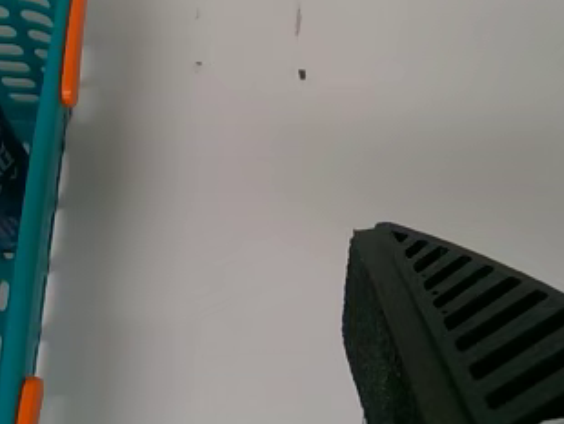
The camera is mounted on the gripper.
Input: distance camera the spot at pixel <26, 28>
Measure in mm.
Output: It's 431 millimetres away.
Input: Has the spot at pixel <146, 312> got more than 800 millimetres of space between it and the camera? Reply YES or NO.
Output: NO
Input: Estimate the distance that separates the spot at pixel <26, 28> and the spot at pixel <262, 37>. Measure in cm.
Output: Approximately 15.4 centimetres.
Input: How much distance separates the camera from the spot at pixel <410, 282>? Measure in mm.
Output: It's 104 millimetres away.
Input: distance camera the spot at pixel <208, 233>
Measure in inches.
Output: I'd estimate 14.3 inches.
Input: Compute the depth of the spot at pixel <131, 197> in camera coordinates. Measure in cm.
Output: Roughly 36.5 centimetres.
